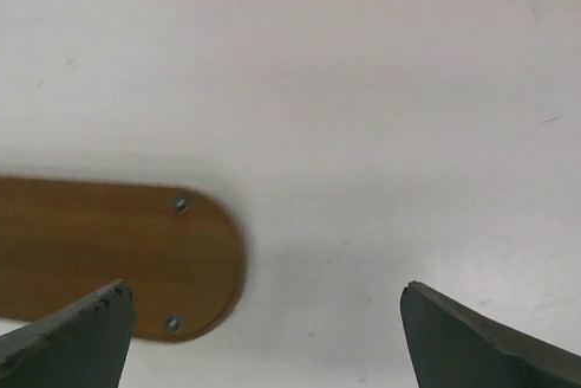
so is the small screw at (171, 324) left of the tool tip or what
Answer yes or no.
Yes
